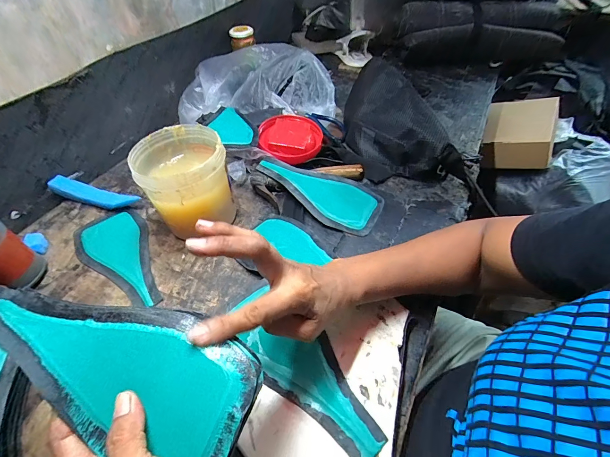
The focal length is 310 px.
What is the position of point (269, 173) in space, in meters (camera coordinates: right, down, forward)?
(-0.059, -0.092, 0.518)

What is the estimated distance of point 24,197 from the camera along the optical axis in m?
0.528

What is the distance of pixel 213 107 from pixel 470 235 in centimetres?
58.1

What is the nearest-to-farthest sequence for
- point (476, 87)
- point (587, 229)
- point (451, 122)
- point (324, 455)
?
point (587, 229), point (324, 455), point (451, 122), point (476, 87)

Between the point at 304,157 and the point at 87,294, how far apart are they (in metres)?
0.391

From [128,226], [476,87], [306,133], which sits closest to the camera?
[128,226]

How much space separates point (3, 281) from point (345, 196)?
476 millimetres

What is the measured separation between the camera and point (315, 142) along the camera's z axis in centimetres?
58.6

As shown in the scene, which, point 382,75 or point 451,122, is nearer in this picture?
point 382,75

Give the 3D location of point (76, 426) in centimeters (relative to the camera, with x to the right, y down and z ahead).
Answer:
(-15.1, 13.1, 20.5)

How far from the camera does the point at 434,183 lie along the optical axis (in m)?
0.538

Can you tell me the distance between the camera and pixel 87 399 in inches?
8.31

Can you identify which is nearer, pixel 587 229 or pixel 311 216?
pixel 587 229

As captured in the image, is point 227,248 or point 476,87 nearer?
point 227,248

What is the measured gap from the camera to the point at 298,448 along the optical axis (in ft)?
0.911

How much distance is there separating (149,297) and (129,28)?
0.524 metres

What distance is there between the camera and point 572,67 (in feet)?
3.587

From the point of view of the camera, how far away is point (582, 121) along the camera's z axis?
41.73 inches

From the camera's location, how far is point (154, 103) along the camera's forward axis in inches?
27.17

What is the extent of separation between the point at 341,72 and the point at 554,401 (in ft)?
2.841

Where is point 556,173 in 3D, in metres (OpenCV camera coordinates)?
(0.624, -0.137, 0.769)

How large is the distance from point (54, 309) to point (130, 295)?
19.0cm

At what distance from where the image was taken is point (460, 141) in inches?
24.42
